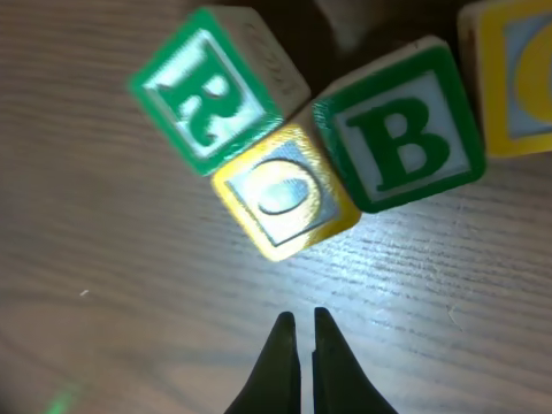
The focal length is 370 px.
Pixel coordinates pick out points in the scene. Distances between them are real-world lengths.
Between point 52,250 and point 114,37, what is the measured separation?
111mm

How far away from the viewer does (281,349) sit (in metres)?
0.074

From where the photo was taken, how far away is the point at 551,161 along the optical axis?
10.0 cm

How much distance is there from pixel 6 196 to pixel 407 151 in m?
0.180

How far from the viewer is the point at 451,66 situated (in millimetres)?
71

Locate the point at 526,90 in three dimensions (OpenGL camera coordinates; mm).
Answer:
(48, 23, -69)

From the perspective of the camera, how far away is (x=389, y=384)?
0.509 feet

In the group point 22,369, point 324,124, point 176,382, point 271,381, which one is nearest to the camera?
point 271,381

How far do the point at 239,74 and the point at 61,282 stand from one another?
0.162 metres

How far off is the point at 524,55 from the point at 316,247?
3.46 inches

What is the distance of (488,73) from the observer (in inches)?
2.74

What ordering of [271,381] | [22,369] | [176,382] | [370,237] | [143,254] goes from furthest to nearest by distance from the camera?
[22,369]
[176,382]
[143,254]
[370,237]
[271,381]

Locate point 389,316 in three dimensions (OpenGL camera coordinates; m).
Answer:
(0.043, -0.042, -0.140)

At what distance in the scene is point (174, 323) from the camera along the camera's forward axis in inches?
7.09

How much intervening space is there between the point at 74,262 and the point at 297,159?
0.466 feet

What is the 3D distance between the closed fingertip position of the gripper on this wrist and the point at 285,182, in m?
0.041

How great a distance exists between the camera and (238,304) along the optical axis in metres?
0.161

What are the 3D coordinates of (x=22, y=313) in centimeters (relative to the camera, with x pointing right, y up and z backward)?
(-14.3, -6.0, -21.6)

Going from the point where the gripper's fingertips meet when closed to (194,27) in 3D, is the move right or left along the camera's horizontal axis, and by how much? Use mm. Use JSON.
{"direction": "left", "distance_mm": 23}

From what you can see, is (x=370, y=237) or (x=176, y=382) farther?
(x=176, y=382)

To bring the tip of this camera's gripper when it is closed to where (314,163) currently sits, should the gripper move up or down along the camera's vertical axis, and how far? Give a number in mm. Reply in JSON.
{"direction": "up", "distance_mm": 45}

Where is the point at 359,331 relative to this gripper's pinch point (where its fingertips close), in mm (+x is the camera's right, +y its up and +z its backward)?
(29, -15, -53)

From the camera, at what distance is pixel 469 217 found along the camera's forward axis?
114mm

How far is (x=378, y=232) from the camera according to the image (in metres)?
0.126

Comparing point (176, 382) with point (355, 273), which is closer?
point (355, 273)

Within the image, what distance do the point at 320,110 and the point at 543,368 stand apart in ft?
0.415

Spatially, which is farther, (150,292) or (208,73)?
(150,292)
